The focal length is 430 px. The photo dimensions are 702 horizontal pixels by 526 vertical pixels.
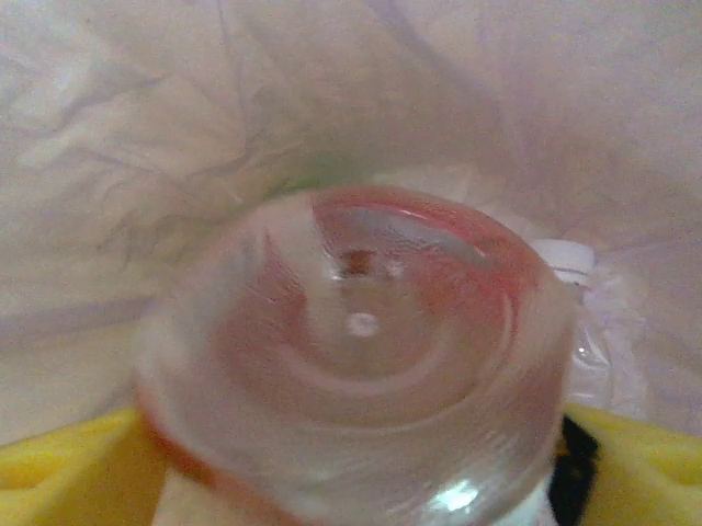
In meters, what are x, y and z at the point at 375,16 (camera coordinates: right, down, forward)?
(0.015, -0.129, 0.222)

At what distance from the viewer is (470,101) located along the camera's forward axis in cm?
22.2

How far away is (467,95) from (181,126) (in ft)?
0.535

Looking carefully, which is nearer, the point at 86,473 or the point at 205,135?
the point at 86,473

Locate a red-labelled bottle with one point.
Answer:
(355,350)

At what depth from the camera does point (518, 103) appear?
0.713ft

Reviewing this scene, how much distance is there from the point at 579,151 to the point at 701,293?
89mm

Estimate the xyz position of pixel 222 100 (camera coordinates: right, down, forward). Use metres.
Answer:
(-0.071, -0.095, 0.248)

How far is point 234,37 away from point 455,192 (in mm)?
149

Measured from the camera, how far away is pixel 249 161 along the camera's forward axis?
249 millimetres

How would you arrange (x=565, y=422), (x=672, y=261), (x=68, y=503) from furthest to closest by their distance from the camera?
(x=672, y=261)
(x=565, y=422)
(x=68, y=503)

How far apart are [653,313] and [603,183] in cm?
6.9

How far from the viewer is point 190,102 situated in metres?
0.251

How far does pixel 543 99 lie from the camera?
21.5 cm

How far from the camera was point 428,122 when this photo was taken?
0.226 m

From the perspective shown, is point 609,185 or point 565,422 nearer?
point 565,422

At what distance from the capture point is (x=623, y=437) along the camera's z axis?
0.072 m

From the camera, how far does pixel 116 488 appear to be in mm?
74
